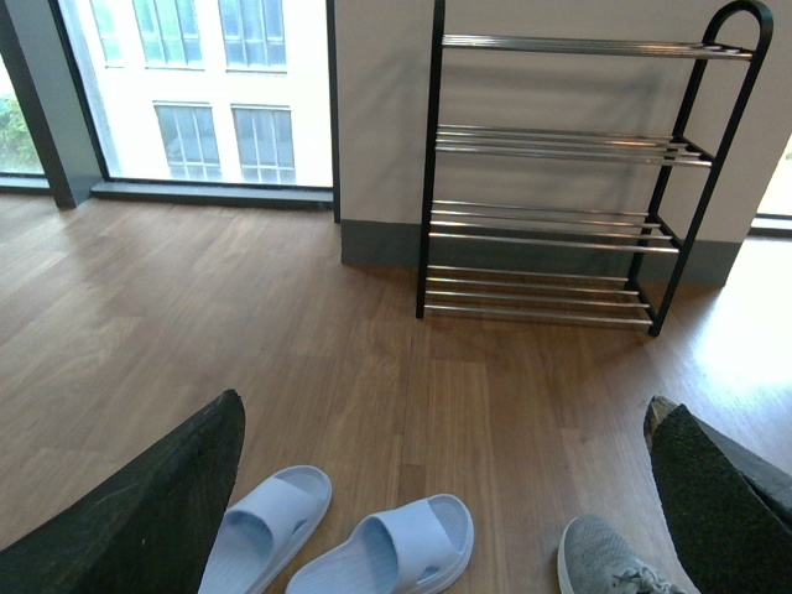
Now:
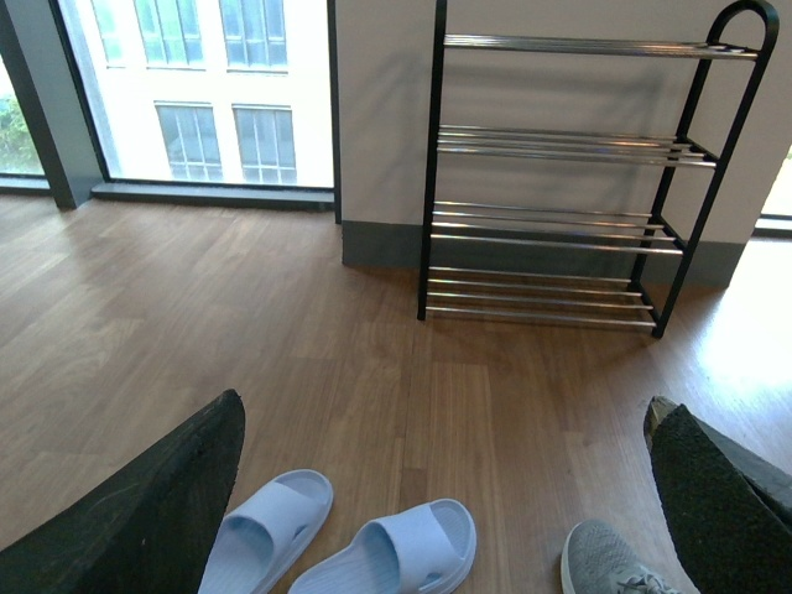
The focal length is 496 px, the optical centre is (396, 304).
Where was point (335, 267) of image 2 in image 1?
[334, 266]
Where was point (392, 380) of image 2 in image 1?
[391, 377]
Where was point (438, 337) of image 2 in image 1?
[437, 335]
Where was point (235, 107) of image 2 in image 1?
[234, 107]
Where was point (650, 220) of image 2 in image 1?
[647, 219]
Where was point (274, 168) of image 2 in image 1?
[272, 168]
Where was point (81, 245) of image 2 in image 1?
[80, 244]
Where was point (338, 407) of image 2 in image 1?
[337, 404]
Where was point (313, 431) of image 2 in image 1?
[312, 427]
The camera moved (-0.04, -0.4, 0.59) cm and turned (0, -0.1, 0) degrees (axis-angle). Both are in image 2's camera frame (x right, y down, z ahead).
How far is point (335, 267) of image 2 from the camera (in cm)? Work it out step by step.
Match in image 1: (334, 266)
Lens distortion: small
Without the rotation = (334, 266) rotated by (0, 0.1, 0) degrees = (335, 266)
Parallax in y = 266 − 267 = -1 px, too small to triangulate
Estimated depth ≈ 119.2 cm
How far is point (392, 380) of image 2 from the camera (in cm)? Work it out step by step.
Match in image 1: (391, 377)
Lens distortion: small
Without the rotation = (391, 377) rotated by (0, 0.1, 0) degrees = (392, 377)
Parallax in y = 377 − 380 = -3 px, too small to triangulate
Estimated depth ≈ 84.2 cm
